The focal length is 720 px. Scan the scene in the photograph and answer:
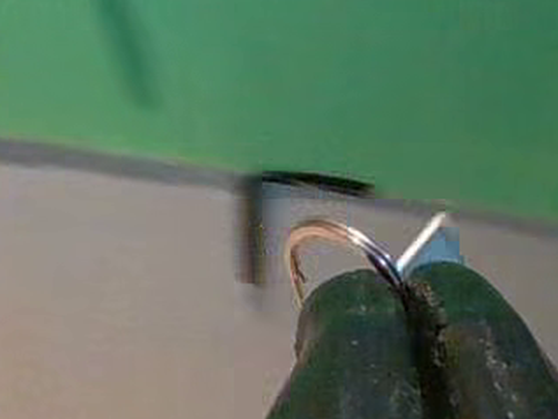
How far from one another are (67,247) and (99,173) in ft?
0.276

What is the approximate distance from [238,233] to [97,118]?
13.3 cm

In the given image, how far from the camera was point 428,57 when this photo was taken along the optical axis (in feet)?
1.491

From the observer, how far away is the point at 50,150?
546mm

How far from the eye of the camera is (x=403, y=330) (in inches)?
2.98

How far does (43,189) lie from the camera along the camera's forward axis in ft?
1.864

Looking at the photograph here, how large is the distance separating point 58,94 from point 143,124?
0.060 meters

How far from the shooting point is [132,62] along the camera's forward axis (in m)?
0.490

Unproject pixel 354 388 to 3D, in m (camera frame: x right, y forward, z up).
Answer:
(0.007, 0.065, -0.016)

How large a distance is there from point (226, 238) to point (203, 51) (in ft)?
0.506

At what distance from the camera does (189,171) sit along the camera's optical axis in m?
0.536

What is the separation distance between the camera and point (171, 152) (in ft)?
1.728

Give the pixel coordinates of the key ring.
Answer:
[331,249]

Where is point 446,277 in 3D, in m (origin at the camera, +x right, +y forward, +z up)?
(0.020, 0.084, -0.008)

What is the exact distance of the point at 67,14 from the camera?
0.478m
